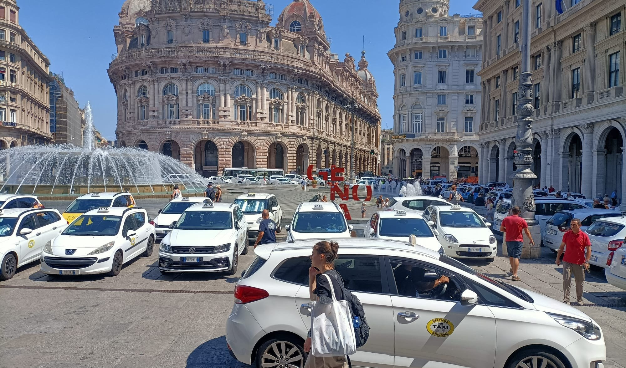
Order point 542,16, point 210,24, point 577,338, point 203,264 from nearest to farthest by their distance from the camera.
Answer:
1. point 577,338
2. point 203,264
3. point 542,16
4. point 210,24

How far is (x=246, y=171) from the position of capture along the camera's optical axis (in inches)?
2302

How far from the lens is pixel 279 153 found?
66000mm

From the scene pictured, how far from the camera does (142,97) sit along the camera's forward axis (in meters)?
59.2

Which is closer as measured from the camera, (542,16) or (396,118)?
(542,16)

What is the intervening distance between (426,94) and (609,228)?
2092 inches

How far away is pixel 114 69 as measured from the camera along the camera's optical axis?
62.5 m

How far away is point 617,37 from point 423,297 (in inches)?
1066

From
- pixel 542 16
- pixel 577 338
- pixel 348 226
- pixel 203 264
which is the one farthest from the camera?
pixel 542 16

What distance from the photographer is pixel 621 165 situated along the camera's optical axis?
27.2 metres

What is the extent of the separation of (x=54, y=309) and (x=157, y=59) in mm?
55243

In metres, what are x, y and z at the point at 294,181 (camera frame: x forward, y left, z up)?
(53.25, 2.36, 0.34)

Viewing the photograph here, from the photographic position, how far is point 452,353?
14.4 feet

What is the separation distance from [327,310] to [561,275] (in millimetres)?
9444

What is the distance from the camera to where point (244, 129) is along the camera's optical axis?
58.7m

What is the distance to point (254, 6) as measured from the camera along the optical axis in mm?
58812

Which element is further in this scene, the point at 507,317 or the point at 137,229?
the point at 137,229

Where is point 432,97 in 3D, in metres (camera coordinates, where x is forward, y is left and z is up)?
(60.31, -17.11, 12.40)

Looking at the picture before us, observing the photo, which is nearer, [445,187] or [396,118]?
[445,187]

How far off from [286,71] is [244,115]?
886 cm

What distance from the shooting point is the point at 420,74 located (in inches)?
2402

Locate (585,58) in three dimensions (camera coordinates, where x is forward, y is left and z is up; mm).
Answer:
(27234, -17631, 8091)

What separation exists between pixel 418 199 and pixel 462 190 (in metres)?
21.3
